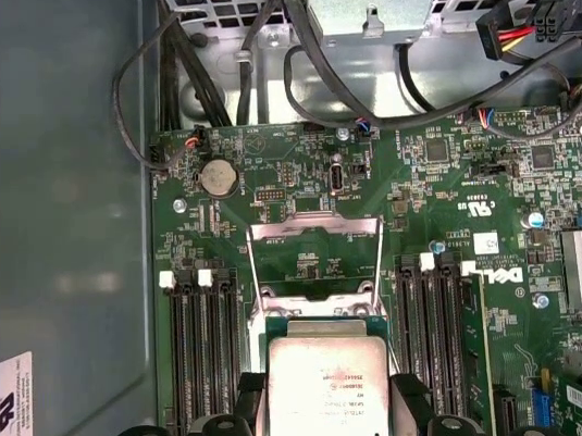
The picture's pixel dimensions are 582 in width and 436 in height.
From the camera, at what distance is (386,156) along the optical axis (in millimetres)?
241

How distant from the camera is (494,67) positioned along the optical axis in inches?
10.02

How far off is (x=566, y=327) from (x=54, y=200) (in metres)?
0.25

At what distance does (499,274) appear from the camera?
233 millimetres

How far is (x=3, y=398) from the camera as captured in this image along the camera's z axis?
128 mm

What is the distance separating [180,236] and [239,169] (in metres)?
0.05

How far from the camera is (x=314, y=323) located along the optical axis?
144mm

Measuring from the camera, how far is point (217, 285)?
0.23 m

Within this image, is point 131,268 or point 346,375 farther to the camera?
point 131,268

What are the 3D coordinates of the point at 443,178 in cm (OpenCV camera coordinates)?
(8.5, -2.2, 23.8)

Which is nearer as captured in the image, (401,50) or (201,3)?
(201,3)

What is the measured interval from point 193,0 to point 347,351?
0.638 ft

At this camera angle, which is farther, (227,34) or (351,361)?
(227,34)

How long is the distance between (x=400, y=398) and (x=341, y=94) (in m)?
0.13

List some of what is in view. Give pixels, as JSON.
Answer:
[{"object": "cpu cover", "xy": [313, 225]}]

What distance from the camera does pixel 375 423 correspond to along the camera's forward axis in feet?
0.43

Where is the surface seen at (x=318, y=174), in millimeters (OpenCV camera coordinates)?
(15, -24, 242)

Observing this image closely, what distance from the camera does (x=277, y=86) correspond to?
10.26 inches
